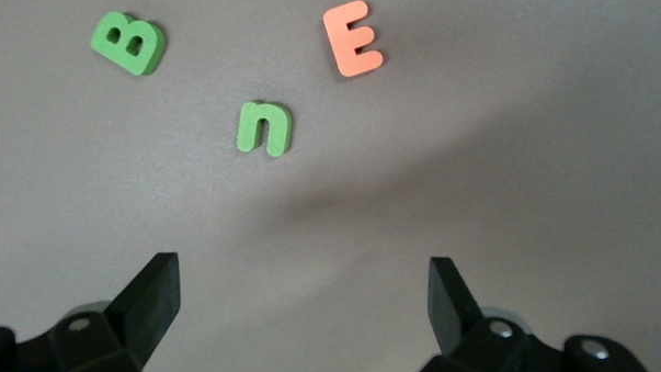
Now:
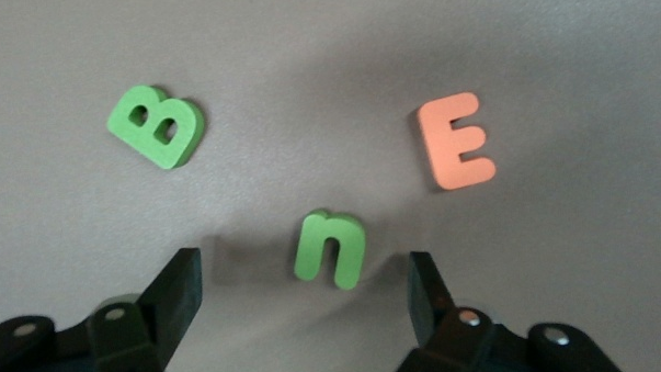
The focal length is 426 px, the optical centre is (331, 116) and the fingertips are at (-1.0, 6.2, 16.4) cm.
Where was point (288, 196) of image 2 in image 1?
[231, 92]
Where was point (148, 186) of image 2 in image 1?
[125, 88]
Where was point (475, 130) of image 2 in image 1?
[366, 29]
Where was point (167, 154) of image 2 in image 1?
[137, 63]
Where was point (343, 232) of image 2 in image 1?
[271, 113]
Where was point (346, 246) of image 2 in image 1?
[274, 124]
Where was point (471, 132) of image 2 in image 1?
[364, 31]
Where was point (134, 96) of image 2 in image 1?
[109, 20]
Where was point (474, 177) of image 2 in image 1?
[367, 65]
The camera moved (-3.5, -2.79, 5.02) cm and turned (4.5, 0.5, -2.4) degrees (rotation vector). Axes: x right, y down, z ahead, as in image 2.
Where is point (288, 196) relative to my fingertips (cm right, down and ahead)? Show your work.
Match in image 1: (231, 92)
Lens distortion: small
Corrected for the turn = (231, 92) rotated by (-4.5, -0.5, 2.4) degrees = (228, 121)
Parallax in y = 121 - 196 = -75 px
Pixels from centre = 121 - 116 = 5 px
Depth = (focal length · move down - pixels from centre · move ahead) / parallax = (426 · (-2.79) - 5 · 5.02) / (-75) = (-1188.54 - 25.1) / (-75) = -1213.64 / (-75) = 16.2 cm
Right of the camera = (x - centre x) · depth / focal length = (288 - 331) · 16.2 / 426 = -1.6 cm
Down from the camera = (y - centre y) · depth / focal length = (196 - 116) · 16.2 / 426 = 3.0 cm
From the fingertips = (right, down, depth) - fingertips = (-1.6, 3.0, 16.2) - (-1.0, 6.2, 16.4) = (-0.6, -3.2, -0.2) cm
If I closed now, would that point be between the fingertips? no
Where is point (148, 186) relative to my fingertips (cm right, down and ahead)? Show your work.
Match in image 1: (125, 88)
Lens distortion: small
Corrected for the turn = (125, 88) rotated by (-4.5, -0.5, 2.4) degrees = (122, 113)
Parallax in y = 113 - 186 = -73 px
Pixels from centre = 113 - 116 = -3 px
Depth = (focal length · move down - pixels from centre · move ahead) / parallax = (426 · (-2.79) - (-3) · 5.02) / (-73) = (-1188.54 - (-15.06)) / (-73) = -1173.48 / (-73) = 16.1 cm
Right of the camera = (x - centre x) · depth / focal length = (148 - 331) · 16.1 / 426 = -6.9 cm
Down from the camera = (y - centre y) · depth / focal length = (186 - 116) · 16.1 / 426 = 2.6 cm
From the fingertips = (right, down, depth) - fingertips = (-6.9, 2.6, 16.1) - (-1.0, 6.2, 16.4) = (-5.9, -3.6, -0.3) cm
If I closed now, would that point be between the fingertips? no
